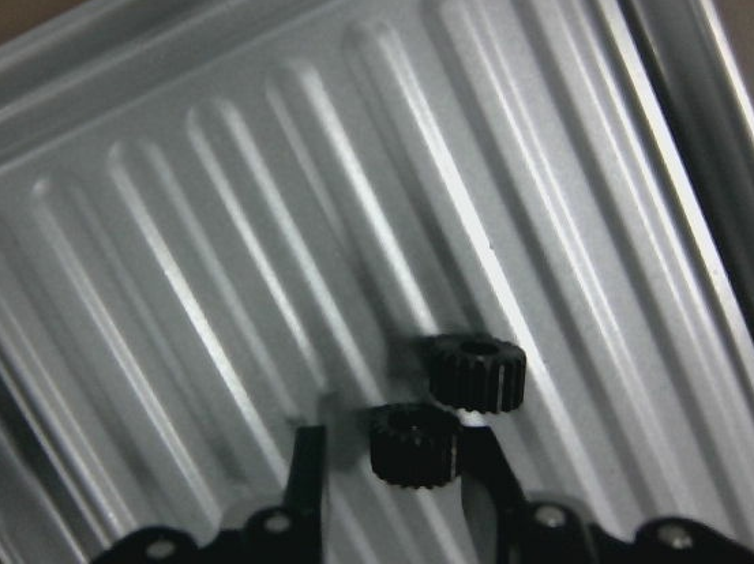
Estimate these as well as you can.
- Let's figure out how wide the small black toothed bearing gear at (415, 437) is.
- About 20 mm
